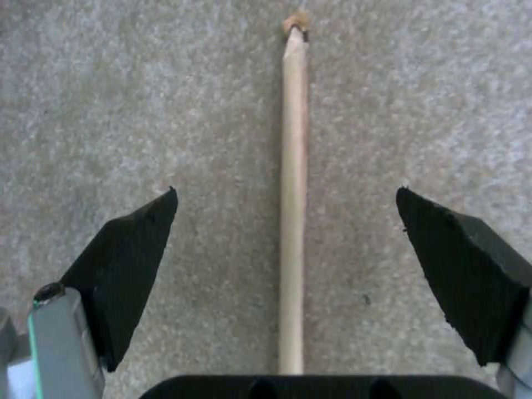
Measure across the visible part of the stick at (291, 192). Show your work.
Real size: about 1.7 cm
Opposite edges: (280, 192), (306, 192)
Apparent size = 306 - 280 = 26 px
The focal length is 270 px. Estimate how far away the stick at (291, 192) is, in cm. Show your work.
Distance from the camera = focal length * real size / apparent size = 270 * 1.7 / 26 = 17.7 cm
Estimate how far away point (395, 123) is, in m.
0.18
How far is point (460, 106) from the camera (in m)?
0.18
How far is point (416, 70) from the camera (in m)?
0.19
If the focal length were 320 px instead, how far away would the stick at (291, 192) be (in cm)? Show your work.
Distance from the camera = focal length * real size / apparent size = 320 * 1.7 / 26 = 20.9 cm
